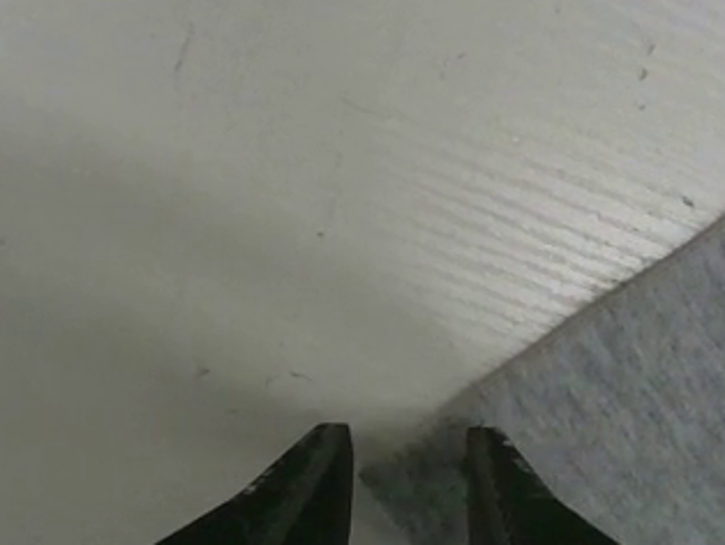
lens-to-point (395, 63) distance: 6.1 inches.
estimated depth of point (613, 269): 6.2 inches.
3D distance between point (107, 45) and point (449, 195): 2.4 inches.
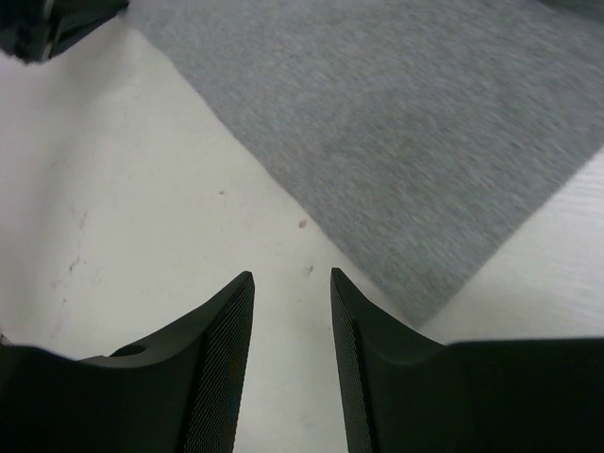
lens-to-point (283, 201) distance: 9.0 inches.
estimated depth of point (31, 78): 17.4 inches.
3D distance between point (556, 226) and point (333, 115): 4.9 inches.
